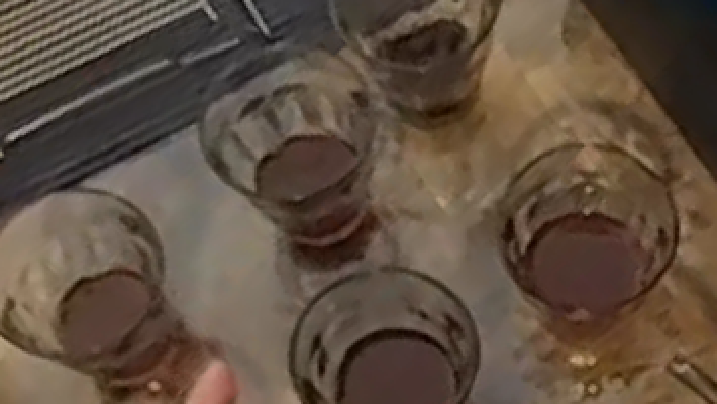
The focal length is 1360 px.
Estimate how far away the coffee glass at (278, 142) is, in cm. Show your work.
Opposite edges: (308, 48), (308, 257)
True size ≈ 10.3 cm
Size in pixels = 257 − 48 = 209 px
Distance from the camera = focal length × true size ÷ size in pixels = 1360 × 10.3 ÷ 209 = 67.0 cm
